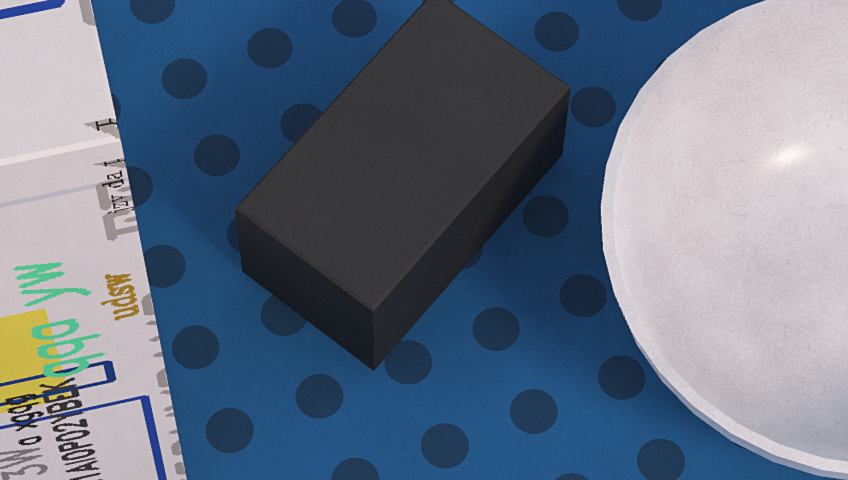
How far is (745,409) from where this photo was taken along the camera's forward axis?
2.419ft

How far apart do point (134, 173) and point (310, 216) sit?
0.07 m

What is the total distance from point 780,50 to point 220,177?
152 mm

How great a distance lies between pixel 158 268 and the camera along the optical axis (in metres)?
0.77

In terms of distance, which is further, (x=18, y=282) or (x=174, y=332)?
(x=174, y=332)

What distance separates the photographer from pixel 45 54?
0.47 m

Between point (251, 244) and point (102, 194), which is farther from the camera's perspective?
point (251, 244)

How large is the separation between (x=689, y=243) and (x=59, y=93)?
0.32 meters

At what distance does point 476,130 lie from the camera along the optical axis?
73.7 centimetres

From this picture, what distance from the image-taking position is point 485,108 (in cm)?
74.0

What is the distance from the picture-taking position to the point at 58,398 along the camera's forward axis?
1.833 ft

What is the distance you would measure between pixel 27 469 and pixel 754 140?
25.5cm

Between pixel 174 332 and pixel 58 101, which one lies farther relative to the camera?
pixel 174 332

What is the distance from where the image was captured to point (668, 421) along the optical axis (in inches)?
29.56

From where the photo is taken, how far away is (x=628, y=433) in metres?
0.75

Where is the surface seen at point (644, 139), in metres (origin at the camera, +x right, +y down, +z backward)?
(0.056, -0.026, -0.741)

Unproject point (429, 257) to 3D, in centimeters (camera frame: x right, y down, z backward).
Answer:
(0.1, 0.4, -73.1)
